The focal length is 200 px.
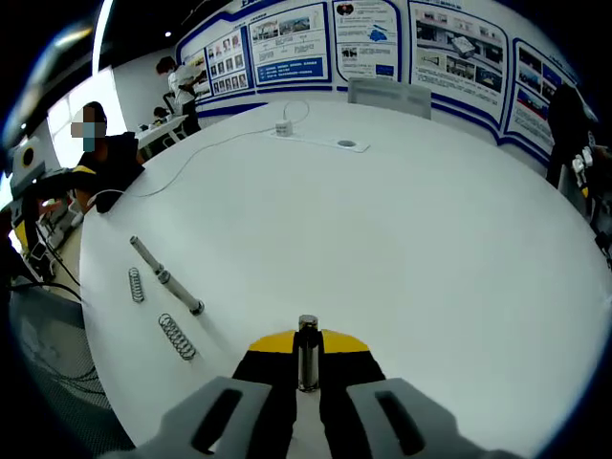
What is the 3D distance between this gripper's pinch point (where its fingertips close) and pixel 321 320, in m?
0.03

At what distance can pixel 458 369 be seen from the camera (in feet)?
0.35

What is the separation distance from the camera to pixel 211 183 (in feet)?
1.09

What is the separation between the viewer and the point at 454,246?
0.20 metres

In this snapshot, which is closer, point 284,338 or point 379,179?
point 284,338

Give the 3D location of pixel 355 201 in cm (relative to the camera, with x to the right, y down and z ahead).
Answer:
(6.1, -4.7, 26.3)

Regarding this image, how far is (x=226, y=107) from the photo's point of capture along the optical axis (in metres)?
2.82

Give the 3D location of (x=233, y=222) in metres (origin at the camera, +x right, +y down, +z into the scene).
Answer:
(-0.099, -0.019, 0.250)

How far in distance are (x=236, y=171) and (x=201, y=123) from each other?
4578 millimetres

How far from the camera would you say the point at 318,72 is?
5.589 feet

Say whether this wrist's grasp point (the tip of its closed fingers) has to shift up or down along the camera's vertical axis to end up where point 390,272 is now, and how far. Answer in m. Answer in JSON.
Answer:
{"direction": "up", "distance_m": 0.027}

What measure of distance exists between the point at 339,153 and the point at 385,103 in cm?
70.4

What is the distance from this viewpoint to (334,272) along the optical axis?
0.19 m

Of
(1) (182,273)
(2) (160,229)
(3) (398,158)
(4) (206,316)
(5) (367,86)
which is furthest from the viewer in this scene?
(5) (367,86)

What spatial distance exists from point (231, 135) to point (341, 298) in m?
0.60

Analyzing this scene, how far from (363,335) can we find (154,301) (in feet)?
0.72

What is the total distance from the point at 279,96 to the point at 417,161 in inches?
102.19

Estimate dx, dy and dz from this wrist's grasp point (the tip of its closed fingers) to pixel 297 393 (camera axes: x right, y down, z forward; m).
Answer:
(-0.013, 0.053, -0.011)

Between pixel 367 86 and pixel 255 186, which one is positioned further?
pixel 367 86

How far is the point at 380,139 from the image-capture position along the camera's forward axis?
43.9 cm

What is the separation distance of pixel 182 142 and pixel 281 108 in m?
0.47

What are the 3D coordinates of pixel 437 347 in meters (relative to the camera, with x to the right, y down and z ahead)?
(0.107, 0.093, 0.125)

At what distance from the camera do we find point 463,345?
11.9 centimetres

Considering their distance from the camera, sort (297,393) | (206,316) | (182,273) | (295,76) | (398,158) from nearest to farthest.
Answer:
(297,393) → (206,316) → (182,273) → (398,158) → (295,76)

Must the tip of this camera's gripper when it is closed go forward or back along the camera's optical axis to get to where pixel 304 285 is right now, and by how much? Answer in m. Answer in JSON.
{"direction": "forward", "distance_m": 0.055}

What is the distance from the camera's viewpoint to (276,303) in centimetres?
17.0

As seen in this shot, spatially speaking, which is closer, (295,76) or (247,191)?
(247,191)
